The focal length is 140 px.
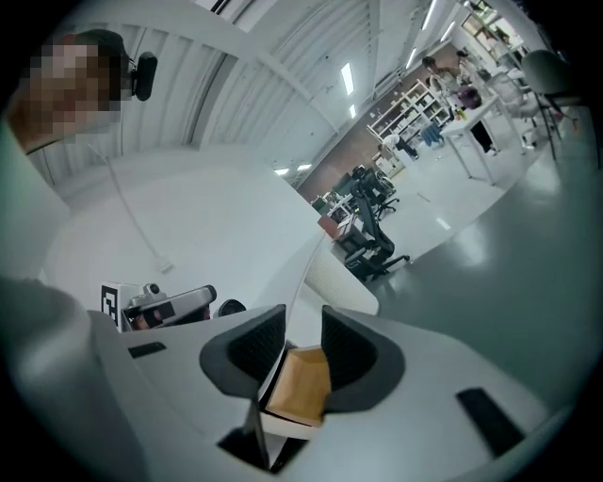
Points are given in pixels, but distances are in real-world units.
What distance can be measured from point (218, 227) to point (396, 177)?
16.593ft

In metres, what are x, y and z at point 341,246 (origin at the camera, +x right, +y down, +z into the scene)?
(0.489, 0.119, 1.861)

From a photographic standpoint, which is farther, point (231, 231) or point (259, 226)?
point (259, 226)

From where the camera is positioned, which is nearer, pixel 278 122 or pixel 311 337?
pixel 311 337

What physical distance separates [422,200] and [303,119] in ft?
9.970

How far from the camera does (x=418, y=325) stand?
0.615 metres

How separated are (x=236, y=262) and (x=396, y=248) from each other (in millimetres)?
1924

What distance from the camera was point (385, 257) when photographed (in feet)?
4.288

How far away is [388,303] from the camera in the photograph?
0.936 metres

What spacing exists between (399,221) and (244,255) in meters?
2.361

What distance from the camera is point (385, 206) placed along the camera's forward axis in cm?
274.4

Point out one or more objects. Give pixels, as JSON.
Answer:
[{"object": "drawer", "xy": [299, 386]}]

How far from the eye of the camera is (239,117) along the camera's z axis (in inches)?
61.30

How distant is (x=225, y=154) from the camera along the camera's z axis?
5.242ft

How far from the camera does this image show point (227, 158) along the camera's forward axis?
1.577 m

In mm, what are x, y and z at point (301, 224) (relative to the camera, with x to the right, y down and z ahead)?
(-48, -160, 1775)

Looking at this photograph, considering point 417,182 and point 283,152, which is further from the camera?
point 283,152

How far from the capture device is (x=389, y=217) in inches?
100.15
